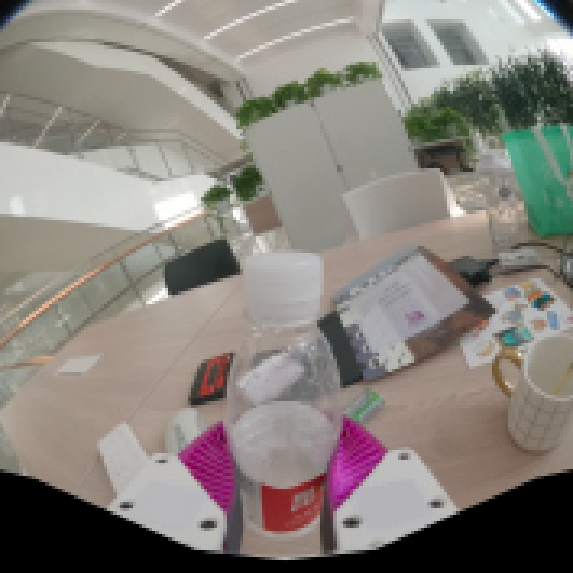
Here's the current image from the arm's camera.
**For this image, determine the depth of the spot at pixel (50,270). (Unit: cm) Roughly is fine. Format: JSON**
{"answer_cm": 202}

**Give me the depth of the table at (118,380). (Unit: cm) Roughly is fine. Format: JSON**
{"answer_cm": 62}

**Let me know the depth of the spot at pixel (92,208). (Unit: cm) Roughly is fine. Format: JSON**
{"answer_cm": 264}

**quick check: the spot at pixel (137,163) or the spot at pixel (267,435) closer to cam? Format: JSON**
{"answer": "spot at pixel (267,435)"}

